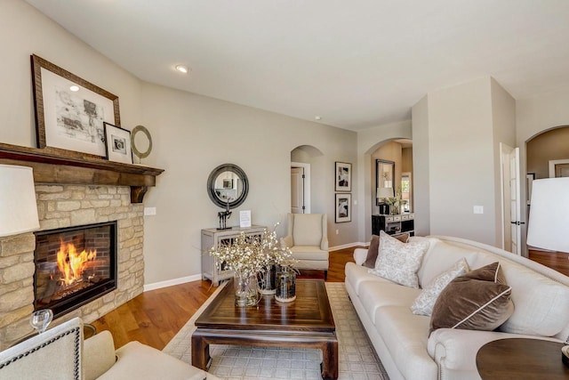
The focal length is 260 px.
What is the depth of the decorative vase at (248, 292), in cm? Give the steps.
Endpoints: (246, 274), (246, 307)
Actual span ≈ 26.8 cm
Apparent span = 307 - 274 = 33 px
Depth = focal length · actual span / apparent span = 260 · 26.8 / 33 = 211.2 cm
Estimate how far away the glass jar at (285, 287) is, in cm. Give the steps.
Endpoints: (286, 266), (285, 302)
Actual span ≈ 29.7 cm
Apparent span = √((286 - 285)² + (302 - 266)²) = 36 px
Depth = focal length · actual span / apparent span = 260 · 29.7 / 36 = 214.5 cm
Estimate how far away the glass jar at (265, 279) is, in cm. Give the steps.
Endpoints: (269, 264), (268, 295)
Actual span ≈ 26.9 cm
Apparent span = √((269 - 268)² + (295 - 264)²) = 31 px
Depth = focal length · actual span / apparent span = 260 · 26.9 / 31 = 225.6 cm
